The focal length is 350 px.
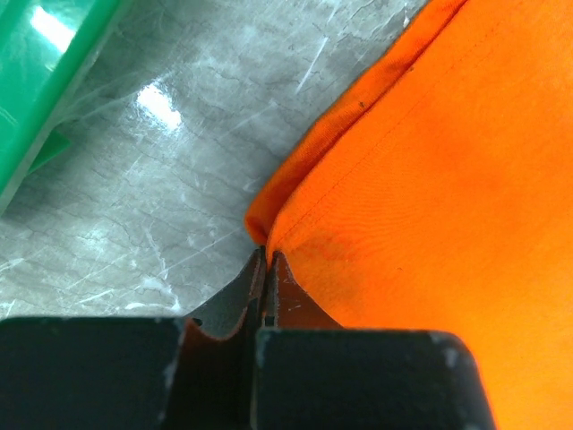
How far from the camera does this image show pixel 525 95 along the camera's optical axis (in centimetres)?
13.3

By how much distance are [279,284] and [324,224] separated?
4.9cm

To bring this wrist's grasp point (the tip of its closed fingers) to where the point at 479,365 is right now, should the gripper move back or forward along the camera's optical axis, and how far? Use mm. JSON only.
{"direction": "forward", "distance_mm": 54}

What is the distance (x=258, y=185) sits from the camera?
0.139 metres

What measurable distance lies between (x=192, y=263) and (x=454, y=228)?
118 mm

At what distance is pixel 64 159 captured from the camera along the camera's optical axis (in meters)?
0.124

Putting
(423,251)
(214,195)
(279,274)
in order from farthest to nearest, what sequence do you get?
1. (423,251)
2. (214,195)
3. (279,274)

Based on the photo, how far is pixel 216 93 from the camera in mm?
120

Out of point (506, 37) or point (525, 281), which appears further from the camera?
point (525, 281)

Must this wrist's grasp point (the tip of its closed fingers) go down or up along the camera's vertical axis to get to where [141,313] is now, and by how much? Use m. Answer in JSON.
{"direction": "down", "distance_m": 0.027}

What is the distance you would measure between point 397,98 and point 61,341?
0.407ft

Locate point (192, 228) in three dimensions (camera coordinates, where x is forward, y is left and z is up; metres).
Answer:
(0.144, 0.038, -0.005)

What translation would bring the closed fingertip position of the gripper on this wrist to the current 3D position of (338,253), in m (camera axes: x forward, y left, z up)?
(0.005, -0.029, 0.002)

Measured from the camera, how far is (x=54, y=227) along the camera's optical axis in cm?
13.6

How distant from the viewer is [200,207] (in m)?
0.140

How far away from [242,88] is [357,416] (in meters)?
0.112

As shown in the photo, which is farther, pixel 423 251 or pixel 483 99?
pixel 423 251

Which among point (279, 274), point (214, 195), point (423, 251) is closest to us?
point (279, 274)

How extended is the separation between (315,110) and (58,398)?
11.6 cm

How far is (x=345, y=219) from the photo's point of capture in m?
0.147

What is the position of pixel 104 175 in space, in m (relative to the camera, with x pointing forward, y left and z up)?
(0.129, 0.067, 0.016)

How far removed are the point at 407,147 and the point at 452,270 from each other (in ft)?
0.233

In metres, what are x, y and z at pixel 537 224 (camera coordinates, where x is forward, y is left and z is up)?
(0.163, -0.119, -0.003)

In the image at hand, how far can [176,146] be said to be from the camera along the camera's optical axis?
0.127 m

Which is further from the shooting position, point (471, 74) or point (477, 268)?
point (477, 268)

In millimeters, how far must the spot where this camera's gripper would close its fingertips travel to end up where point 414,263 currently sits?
68

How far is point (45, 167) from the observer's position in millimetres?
125
